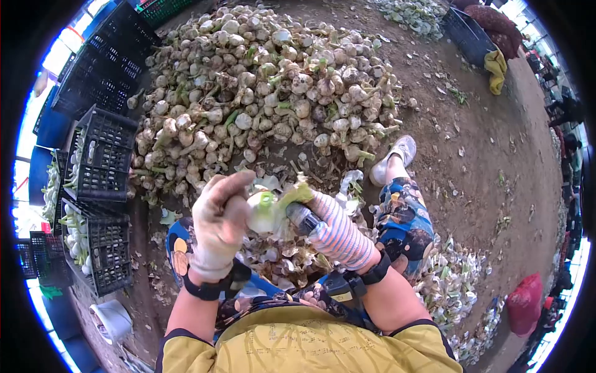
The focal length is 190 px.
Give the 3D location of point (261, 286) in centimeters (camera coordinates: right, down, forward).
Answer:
(-9.3, 19.8, 37.1)

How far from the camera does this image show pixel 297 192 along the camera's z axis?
0.703 ft

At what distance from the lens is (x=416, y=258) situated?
26.9cm

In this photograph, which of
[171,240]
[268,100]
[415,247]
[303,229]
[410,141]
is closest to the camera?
[303,229]

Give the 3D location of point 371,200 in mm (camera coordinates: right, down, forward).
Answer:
(235, 22, 637)

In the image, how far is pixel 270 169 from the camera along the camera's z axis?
61.5 cm

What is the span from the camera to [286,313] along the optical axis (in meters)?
0.30

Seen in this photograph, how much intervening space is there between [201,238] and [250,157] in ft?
1.38

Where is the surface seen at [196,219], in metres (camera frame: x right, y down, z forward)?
(-0.127, 0.029, 0.198)

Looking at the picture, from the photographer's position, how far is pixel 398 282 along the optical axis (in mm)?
240

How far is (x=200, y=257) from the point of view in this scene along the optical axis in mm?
208

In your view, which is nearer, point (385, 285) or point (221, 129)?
point (385, 285)

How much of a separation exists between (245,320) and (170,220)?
484 mm

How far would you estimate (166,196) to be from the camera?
59.7 cm

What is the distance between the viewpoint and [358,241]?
0.735 feet

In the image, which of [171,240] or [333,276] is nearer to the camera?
[333,276]

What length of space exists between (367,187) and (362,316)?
451mm

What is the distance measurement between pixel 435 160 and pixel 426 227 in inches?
21.25

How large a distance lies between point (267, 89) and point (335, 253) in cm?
50.5

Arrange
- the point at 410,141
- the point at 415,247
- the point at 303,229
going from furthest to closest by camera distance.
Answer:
the point at 410,141
the point at 415,247
the point at 303,229

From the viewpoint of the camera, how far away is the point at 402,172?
0.50m

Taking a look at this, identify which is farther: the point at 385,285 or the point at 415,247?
the point at 415,247

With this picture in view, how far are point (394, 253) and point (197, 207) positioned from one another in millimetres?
307
